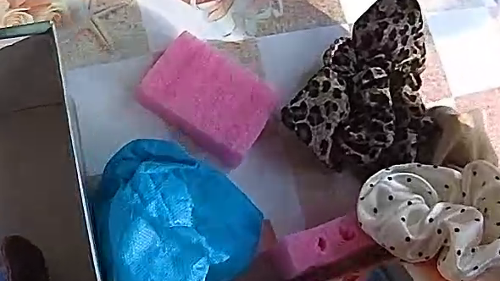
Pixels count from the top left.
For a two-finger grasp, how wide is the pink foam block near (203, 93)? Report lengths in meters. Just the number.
0.069
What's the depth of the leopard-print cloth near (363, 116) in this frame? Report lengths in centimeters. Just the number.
28.0
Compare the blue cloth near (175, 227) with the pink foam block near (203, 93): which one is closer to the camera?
blue cloth
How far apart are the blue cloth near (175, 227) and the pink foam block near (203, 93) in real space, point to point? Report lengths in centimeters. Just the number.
8.0
